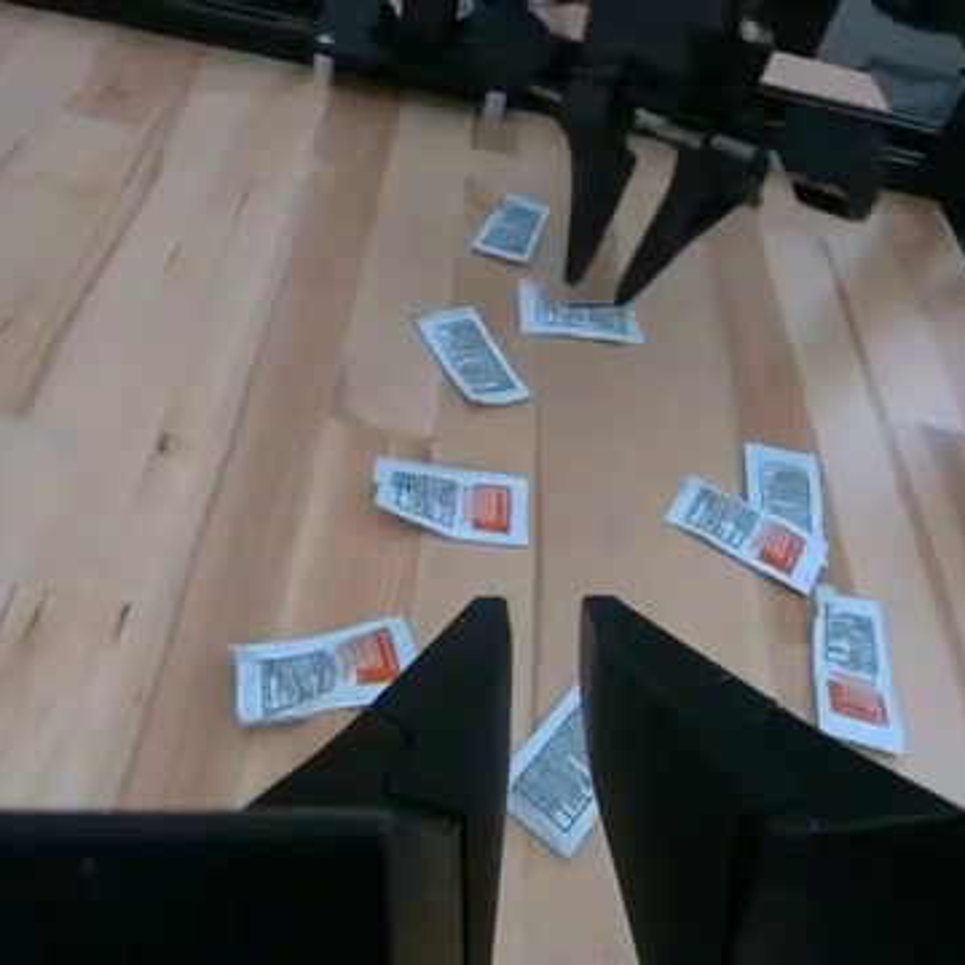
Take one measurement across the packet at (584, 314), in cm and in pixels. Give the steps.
Real size ≈ 5.7 cm
Opposite edges: (521, 307), (633, 320)
Apparent size = √((633 − 521)² + (320 − 307)²) = 113 px
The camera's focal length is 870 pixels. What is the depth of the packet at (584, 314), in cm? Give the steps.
Distance from the camera = focal length × real size / apparent size = 870 × 5.7 / 113 = 43.9 cm
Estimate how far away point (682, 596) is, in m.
0.331
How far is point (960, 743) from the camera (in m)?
0.312
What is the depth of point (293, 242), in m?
0.423
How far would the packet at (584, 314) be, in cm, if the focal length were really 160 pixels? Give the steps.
Distance from the camera = focal length × real size / apparent size = 160 × 5.7 / 113 = 8.1 cm
